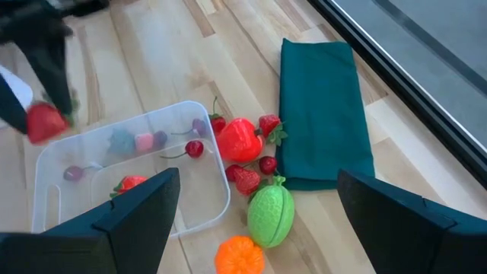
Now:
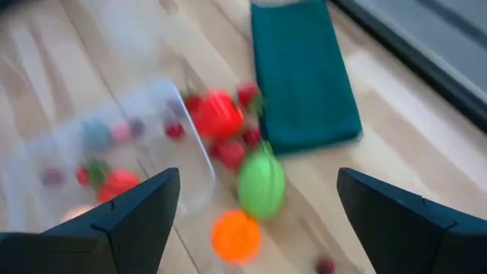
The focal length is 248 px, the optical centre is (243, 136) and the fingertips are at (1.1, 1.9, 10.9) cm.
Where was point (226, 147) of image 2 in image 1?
[243, 172]
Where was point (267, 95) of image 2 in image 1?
[287, 127]
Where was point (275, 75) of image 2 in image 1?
[296, 109]
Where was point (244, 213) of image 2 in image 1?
[250, 240]
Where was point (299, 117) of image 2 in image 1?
[315, 153]
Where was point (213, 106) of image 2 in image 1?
[236, 130]
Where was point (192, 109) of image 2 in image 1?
[216, 131]
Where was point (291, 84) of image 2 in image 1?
[310, 119]
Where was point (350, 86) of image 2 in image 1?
[367, 131]
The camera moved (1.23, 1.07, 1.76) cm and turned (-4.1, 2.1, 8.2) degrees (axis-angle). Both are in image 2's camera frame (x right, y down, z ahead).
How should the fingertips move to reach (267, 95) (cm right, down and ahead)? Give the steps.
Same point in image 1: (287, 127)
Lens distortion: small
Corrected for the turn = (287, 127) rotated by (4.1, -2.1, -8.2) degrees = (275, 104)
Parallax in y = 104 - 95 = 9 px, too small to triangulate
Depth by eye ~ 32.0 cm
Right of the camera = (x - centre x) * depth / focal length = (267 - 243) * 32.0 / 248 = 3.1 cm
Down from the camera = (y - centre y) * depth / focal length = (95 - 136) * 32.0 / 248 = -5.3 cm
From the fingertips = (right, down, depth) - fingertips = (3.1, -5.3, 32.0) - (1.1, 1.9, 10.9) = (2.0, -7.2, 21.1) cm
Would closing now pinch that exact spot? no
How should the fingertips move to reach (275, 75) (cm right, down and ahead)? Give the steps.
Same point in image 1: (296, 109)
Lens distortion: small
Corrected for the turn = (296, 109) rotated by (4.1, -2.1, -8.2) degrees = (281, 84)
Parallax in y = 84 - 75 = 9 px, too small to triangulate
Depth by eye ~ 33.1 cm
Right of the camera = (x - centre x) * depth / focal length = (275 - 243) * 33.1 / 248 = 4.3 cm
Down from the camera = (y - centre y) * depth / focal length = (75 - 136) * 33.1 / 248 = -8.1 cm
From the fingertips = (right, down, depth) - fingertips = (4.3, -8.1, 33.1) - (1.1, 1.9, 10.9) = (3.2, -10.0, 22.2) cm
Would closing now pinch that exact spot? no
